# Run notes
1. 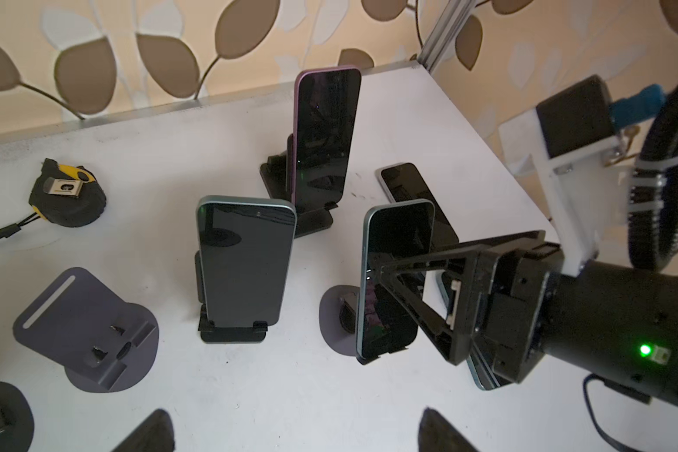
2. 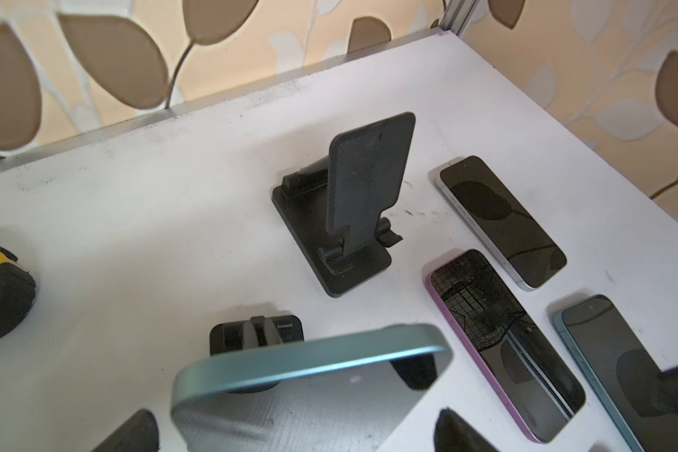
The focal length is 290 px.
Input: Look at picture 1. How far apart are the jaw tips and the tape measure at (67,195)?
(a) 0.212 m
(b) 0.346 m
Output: b
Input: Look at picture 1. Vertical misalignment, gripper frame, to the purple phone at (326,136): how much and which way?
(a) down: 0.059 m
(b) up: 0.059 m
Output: b
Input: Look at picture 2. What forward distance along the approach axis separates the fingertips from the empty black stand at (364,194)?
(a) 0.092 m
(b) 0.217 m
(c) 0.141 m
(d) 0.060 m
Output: c
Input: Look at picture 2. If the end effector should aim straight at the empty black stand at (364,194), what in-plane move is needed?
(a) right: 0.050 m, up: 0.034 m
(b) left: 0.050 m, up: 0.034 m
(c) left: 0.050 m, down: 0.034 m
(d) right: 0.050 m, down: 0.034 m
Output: a
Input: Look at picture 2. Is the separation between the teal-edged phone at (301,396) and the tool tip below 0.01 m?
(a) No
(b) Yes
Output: a
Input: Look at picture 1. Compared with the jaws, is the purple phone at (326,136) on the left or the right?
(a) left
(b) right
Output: b
